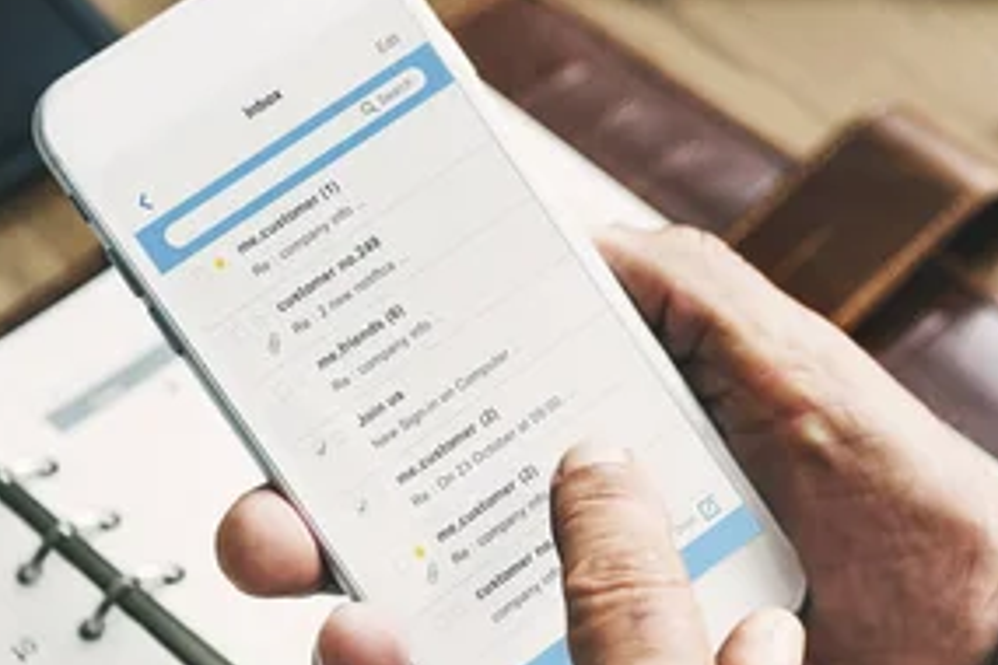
depth of the smartphone at x=393, y=309
A) 53.2 cm
B) 105.6 cm
A)
depth of the leather notebook cover at x=873, y=264
A) 59.7 cm
B) 39.5 cm
A)
depth of the spot at pixel x=131, y=607
A) 54.0 cm
B) 24.7 cm
A)
depth of the spot at pixel x=390, y=603
A) 89.7 cm
B) 52.6 cm
C) 153.0 cm
B)
depth of the spot at pixel x=667, y=344
A) 28.5 cm
B) 109.8 cm
C) 55.9 cm
D) 215.8 cm
C)
